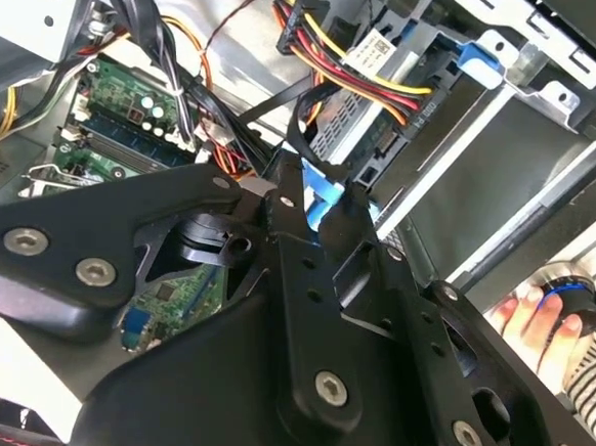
[request] Nearer to camera: the spot at (159, 318), or the spot at (82, 44)?
[reply] the spot at (82, 44)
[request] From the camera, how far is the spot at (473, 374)?
[reply] 100 millimeters
[request] am i right that the spot at (222, 104) is further from camera than the spot at (34, 190)
Reply YES or NO.
[reply] NO
[request] How far apart are the spot at (494, 153) and the spot at (473, 374) in real space, point to point?
[reply] 178 millimeters
